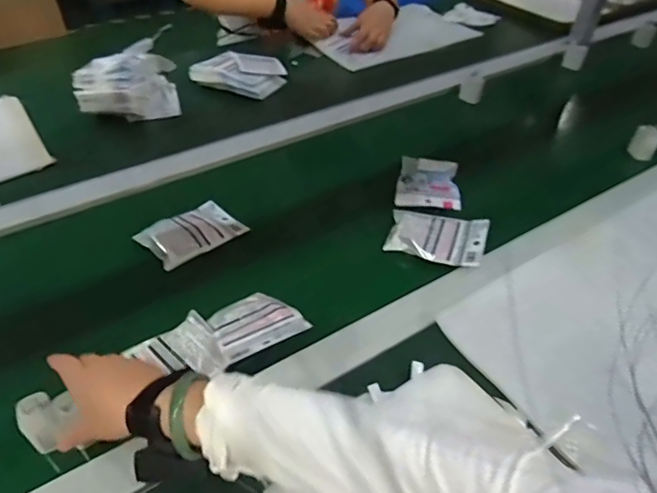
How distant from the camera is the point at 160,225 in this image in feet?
2.278

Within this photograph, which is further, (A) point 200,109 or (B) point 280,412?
(A) point 200,109

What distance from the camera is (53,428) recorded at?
18.85 inches

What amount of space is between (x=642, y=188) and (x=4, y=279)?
103.1 cm

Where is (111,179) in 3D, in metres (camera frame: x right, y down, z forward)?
(-0.374, -0.115, 0.855)

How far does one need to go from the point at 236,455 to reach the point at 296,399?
6.2cm

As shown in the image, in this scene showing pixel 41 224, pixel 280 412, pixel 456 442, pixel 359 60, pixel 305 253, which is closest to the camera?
pixel 280 412

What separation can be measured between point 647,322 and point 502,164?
34.01 inches

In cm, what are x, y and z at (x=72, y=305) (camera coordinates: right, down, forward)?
(-40.1, 9.2, 77.7)

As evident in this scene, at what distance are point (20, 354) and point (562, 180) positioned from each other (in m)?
1.250

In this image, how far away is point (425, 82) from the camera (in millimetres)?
1065

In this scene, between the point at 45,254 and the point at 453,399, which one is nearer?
the point at 453,399

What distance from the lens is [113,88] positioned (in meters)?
0.862

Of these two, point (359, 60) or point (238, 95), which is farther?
point (359, 60)

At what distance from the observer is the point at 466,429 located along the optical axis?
51.2 centimetres

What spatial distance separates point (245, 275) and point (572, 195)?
1.006m

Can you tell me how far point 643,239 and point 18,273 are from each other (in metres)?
0.891

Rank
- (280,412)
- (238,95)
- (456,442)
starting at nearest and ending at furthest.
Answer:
(280,412)
(456,442)
(238,95)

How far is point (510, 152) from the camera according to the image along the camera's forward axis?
1415mm

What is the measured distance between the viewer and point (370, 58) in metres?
1.159

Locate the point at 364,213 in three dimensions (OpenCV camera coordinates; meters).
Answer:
(0.051, -0.046, 0.709)

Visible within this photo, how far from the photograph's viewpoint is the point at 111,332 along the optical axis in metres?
0.788

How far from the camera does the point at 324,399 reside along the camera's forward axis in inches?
14.60
